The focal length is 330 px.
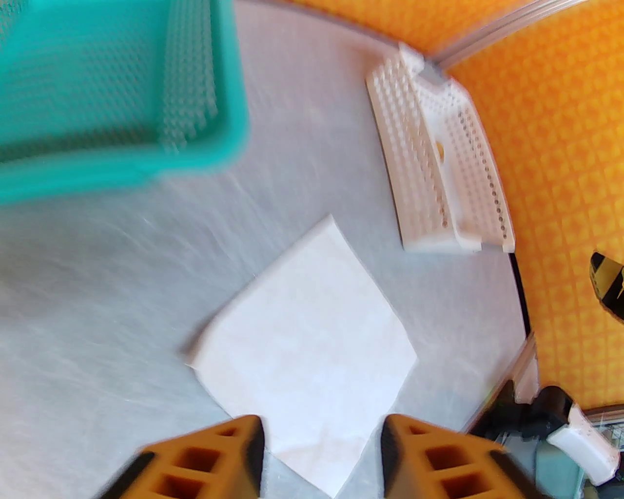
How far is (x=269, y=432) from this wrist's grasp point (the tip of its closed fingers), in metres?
0.18

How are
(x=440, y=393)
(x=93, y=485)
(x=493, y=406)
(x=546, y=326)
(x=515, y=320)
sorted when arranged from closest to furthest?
(x=93, y=485) → (x=440, y=393) → (x=493, y=406) → (x=515, y=320) → (x=546, y=326)

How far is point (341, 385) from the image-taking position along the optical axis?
0.30 m

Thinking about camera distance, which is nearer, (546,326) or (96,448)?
(96,448)

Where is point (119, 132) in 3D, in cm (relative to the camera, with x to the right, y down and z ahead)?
(-16.4, -10.7, 22.0)

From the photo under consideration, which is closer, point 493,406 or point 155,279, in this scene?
point 155,279

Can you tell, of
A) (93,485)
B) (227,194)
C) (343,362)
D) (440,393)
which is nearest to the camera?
(93,485)

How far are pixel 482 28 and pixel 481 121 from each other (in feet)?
0.80

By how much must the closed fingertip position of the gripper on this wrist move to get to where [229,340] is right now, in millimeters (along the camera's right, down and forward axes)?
(-61, 18, 155)

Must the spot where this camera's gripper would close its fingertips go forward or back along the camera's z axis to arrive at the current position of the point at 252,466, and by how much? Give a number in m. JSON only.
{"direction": "back", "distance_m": 0.020}

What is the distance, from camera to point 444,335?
0.41m

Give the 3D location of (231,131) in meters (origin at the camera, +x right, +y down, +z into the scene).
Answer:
(-0.045, -0.071, 0.166)

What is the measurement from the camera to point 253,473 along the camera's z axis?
0.236ft

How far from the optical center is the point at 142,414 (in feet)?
0.63

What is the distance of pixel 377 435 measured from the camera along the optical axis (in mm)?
310

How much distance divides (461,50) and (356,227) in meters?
0.62

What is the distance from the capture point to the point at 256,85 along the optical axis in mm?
319

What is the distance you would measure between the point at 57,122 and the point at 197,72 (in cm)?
13.2

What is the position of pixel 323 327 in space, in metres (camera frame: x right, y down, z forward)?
(0.009, 0.062, 0.301)

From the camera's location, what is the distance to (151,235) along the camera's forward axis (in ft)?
0.75

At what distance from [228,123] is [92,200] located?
0.13m

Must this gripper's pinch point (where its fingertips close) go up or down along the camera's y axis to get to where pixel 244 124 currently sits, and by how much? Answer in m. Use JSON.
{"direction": "up", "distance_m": 0.123}

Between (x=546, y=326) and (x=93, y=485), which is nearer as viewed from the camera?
(x=93, y=485)

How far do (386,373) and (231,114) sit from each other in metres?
0.29

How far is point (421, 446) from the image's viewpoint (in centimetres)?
6.7

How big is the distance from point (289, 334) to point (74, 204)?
0.21 m

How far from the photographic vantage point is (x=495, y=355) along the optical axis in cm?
50.3
